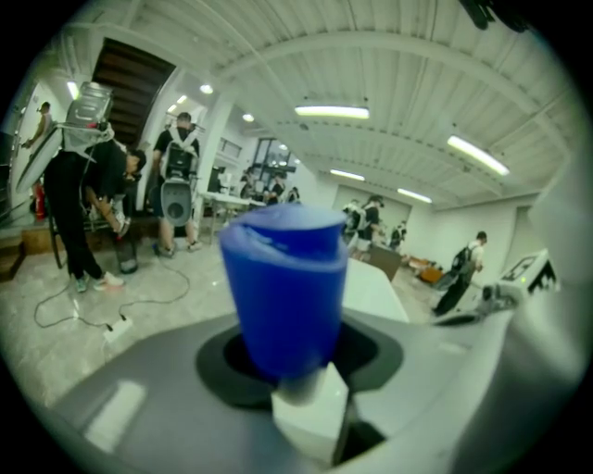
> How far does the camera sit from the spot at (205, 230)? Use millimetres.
2509 mm
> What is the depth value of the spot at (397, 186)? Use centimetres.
430.9 cm
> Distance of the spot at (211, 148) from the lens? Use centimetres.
182.2 cm
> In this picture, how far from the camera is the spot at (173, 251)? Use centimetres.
138.9 cm
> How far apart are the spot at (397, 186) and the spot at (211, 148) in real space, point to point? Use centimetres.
560.7 cm
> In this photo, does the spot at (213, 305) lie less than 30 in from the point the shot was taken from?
no
